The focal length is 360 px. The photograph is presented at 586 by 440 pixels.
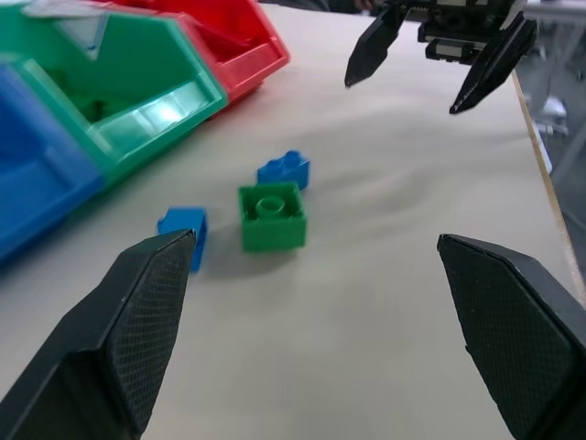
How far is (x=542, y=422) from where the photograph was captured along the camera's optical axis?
0.06 m

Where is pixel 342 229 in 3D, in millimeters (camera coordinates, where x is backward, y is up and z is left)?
(-208, -5, -28)

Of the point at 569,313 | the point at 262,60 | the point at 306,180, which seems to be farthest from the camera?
the point at 262,60

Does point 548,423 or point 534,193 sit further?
point 534,193

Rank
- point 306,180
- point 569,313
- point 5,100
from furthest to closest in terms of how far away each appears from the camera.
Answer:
point 306,180 → point 5,100 → point 569,313

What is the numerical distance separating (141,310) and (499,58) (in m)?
0.22

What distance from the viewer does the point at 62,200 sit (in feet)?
0.55

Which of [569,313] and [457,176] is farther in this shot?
[457,176]

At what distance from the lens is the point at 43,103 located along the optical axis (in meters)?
0.17

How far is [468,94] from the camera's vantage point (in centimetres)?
20.2

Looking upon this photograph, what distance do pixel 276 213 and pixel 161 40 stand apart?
6.96 inches

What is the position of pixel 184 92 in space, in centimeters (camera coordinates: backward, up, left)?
(-24.8, 8.9, 7.5)

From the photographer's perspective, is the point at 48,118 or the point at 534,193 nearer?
the point at 48,118

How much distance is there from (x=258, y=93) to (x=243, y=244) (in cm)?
22.5

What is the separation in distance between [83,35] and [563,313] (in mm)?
355

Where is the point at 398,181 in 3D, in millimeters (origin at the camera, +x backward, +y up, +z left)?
(-247, 28, -72)

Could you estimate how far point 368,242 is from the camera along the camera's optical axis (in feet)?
0.66

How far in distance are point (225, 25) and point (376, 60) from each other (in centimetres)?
18.3

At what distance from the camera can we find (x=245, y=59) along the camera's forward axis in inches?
12.05

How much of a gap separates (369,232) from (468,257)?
11.8 cm

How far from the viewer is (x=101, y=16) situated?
275mm

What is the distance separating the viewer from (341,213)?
0.719 ft

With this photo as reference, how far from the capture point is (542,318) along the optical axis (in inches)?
2.48
